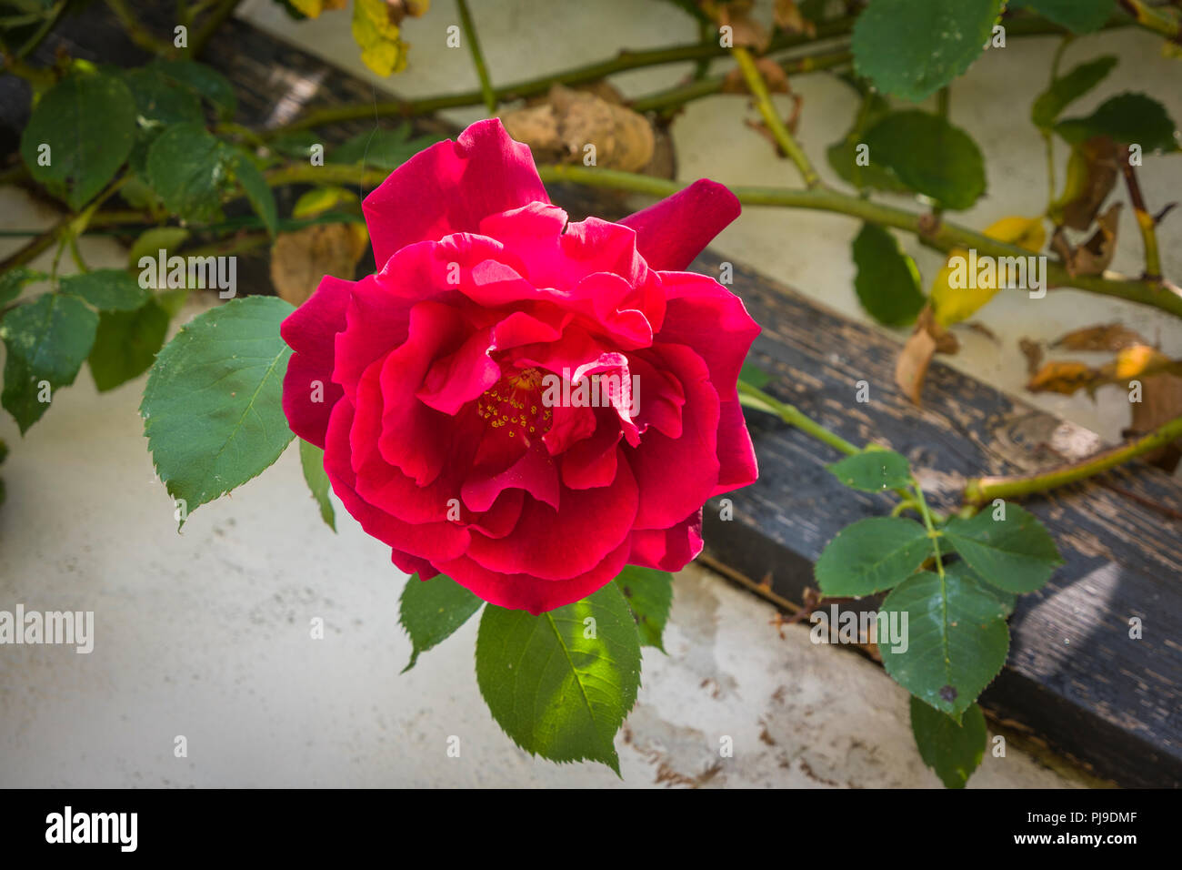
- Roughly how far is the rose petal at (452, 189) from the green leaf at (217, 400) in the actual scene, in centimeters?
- 6.6 cm
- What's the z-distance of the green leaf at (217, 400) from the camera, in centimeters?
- 25.4 cm
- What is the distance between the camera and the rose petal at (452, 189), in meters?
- 0.234 m
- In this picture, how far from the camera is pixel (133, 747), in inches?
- 14.3 in
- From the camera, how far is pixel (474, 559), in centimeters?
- 22.8 cm
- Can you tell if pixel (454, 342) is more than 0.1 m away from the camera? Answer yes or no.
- yes
